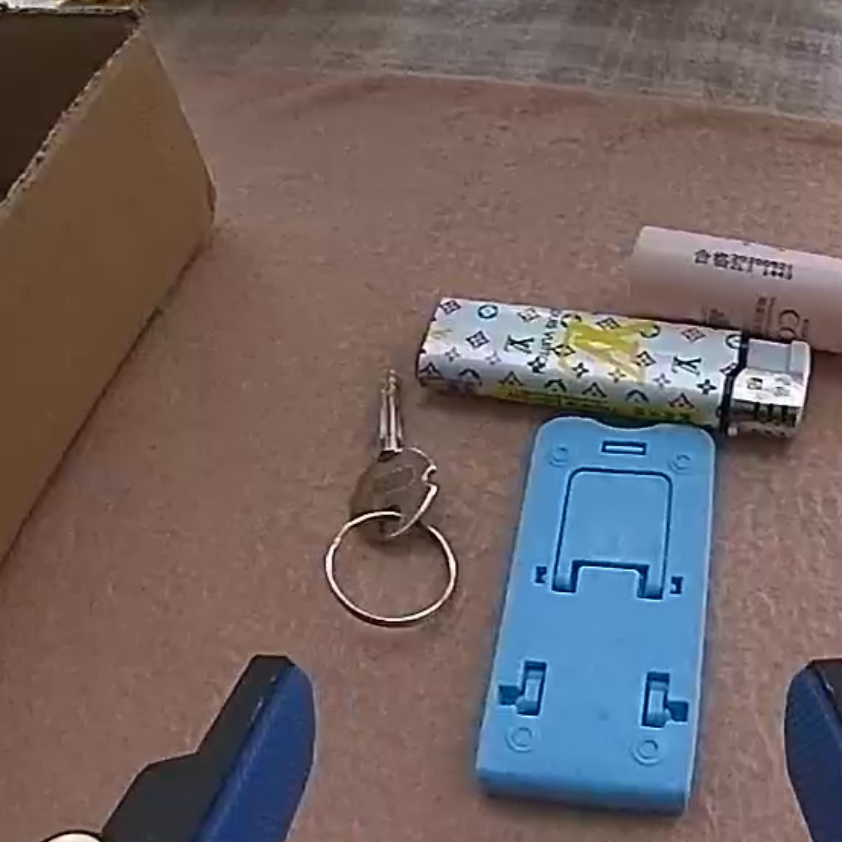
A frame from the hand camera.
Which direction should the patterned lighter be nudged, right or left, to bring it sideways toward the pink bottle near 786,288 in the picture? Return JSON.

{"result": "right"}

Of the two sideways gaps around the patterned lighter, is the gap to the left border the larger one? Return JSON.

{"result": "yes"}

